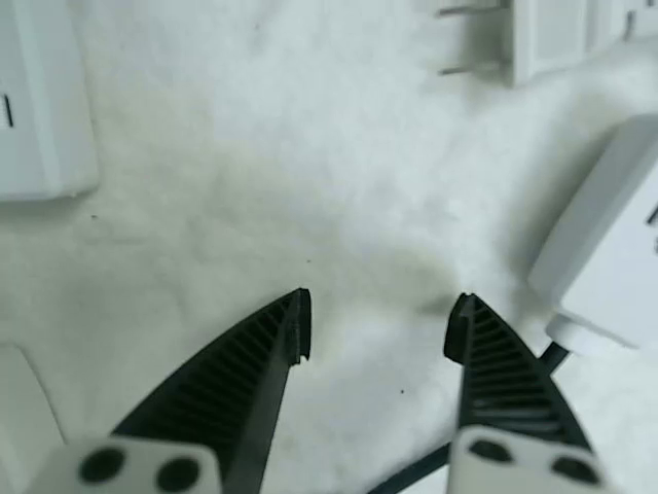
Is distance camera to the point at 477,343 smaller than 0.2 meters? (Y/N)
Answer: Y
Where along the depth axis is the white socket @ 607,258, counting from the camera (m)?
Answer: 0.119 meters
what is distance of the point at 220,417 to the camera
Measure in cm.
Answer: 8.8 centimeters
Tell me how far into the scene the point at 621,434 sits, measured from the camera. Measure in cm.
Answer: 15.5 centimeters
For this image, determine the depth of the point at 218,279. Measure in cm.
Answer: 15.5 centimeters
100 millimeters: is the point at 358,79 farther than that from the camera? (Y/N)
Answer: Y
